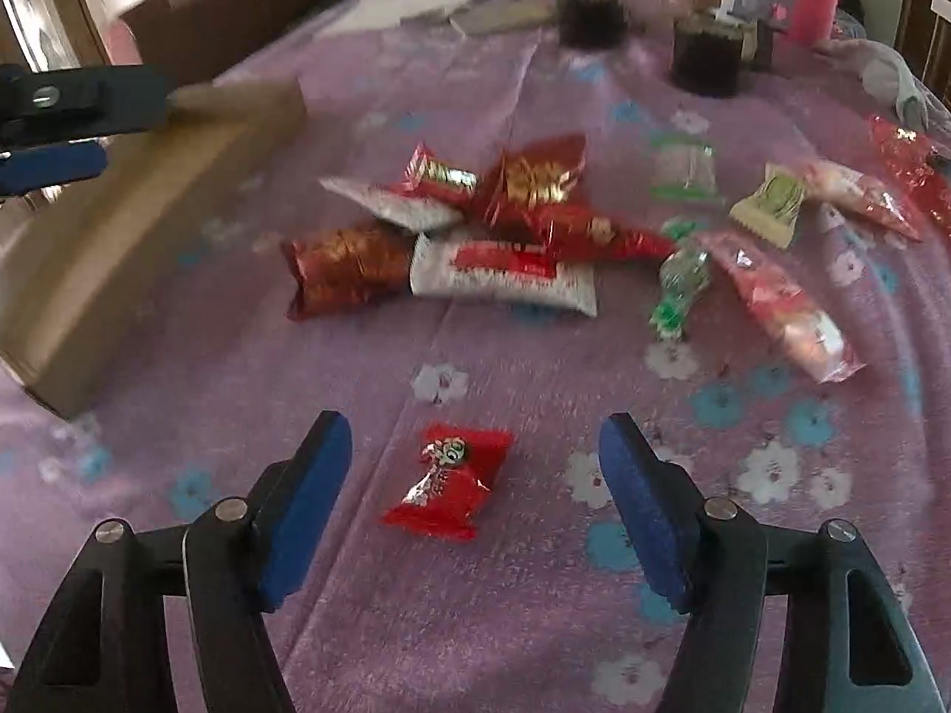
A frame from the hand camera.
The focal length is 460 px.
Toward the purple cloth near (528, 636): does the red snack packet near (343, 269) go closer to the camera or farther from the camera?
closer
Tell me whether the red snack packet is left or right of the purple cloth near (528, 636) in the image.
left
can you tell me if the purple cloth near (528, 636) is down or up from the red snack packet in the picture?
down
